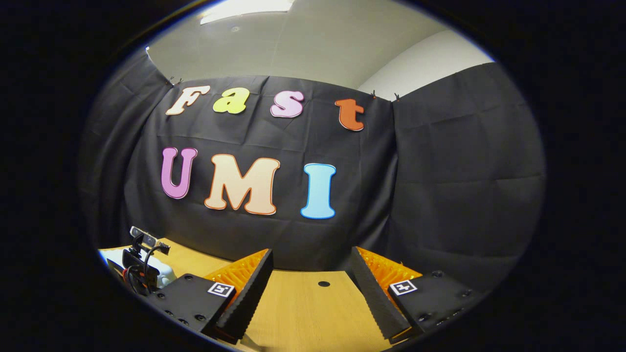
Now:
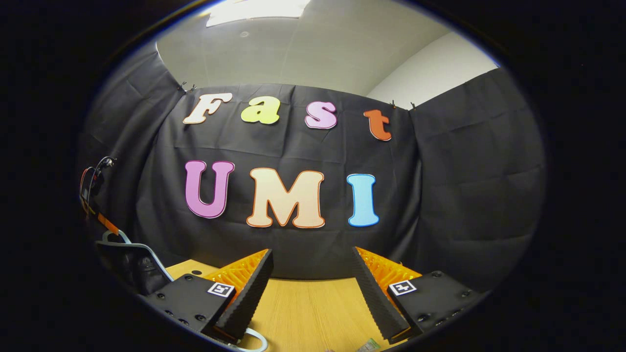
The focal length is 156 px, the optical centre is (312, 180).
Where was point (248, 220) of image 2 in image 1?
[206, 201]
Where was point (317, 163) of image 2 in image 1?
[276, 150]
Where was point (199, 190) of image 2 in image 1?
[171, 174]
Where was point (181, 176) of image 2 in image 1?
[159, 161]
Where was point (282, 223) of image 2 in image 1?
[235, 207]
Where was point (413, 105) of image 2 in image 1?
[396, 96]
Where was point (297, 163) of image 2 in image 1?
[255, 150]
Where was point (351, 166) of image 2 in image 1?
[311, 156]
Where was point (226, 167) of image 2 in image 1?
[191, 153]
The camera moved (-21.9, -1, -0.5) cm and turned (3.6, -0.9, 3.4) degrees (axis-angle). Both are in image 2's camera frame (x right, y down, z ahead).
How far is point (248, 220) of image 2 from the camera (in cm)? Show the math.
Match in image 1: (206, 201)
Lens distortion: too large to triangulate
Depth by eye ~ 65.1 cm
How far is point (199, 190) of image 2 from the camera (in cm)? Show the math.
Match in image 1: (171, 174)
Lens distortion: too large to triangulate
Depth by eye ~ 62.7 cm
